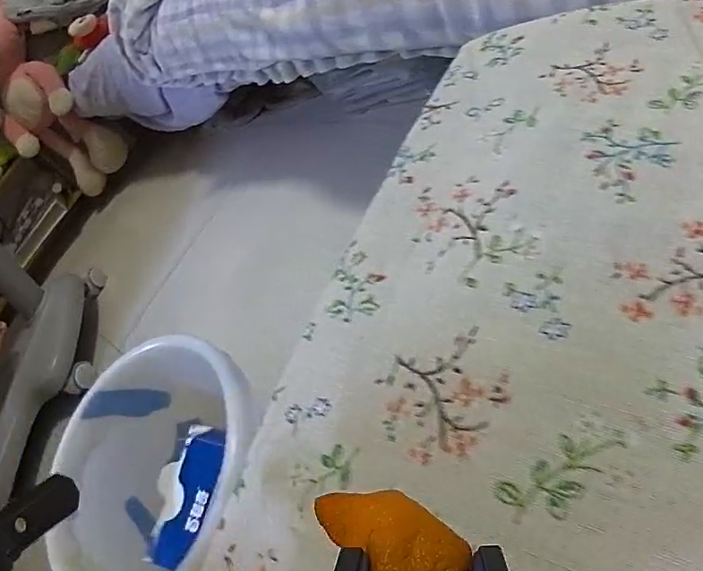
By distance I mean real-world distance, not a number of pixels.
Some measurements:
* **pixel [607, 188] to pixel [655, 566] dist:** 15.6 centimetres
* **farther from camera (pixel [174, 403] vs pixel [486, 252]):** pixel [174, 403]
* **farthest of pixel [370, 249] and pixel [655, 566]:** pixel [370, 249]
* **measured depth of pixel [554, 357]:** 18.5 centimetres
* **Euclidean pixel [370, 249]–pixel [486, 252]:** 6.9 centimetres
